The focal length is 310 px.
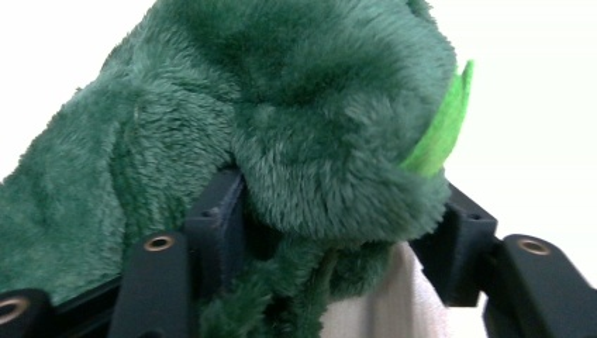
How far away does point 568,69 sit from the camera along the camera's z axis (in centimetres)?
13.2

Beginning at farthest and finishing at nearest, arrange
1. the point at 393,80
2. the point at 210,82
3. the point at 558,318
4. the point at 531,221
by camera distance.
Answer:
the point at 531,221, the point at 210,82, the point at 393,80, the point at 558,318

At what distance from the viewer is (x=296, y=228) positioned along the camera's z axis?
3.08 inches

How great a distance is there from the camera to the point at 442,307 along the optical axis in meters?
0.106

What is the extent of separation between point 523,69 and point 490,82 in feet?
0.051

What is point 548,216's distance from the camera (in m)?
0.112

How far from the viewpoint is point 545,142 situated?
0.400 feet

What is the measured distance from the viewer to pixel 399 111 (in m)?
0.069

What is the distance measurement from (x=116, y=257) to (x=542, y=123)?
0.534 ft

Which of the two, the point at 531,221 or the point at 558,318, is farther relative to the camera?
the point at 531,221

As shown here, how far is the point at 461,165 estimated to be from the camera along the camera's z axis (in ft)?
0.405

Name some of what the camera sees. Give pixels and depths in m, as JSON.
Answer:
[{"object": "fur", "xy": [317, 141], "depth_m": 0.078}]

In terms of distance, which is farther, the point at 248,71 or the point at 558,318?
the point at 248,71

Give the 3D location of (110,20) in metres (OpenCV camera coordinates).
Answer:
(-0.123, -0.097, 0.197)

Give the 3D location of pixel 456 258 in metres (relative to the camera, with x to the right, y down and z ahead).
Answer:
(0.036, 0.021, 0.070)

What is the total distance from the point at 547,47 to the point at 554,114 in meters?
0.035

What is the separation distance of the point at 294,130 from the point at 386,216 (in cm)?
3.2

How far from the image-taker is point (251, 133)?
88 millimetres
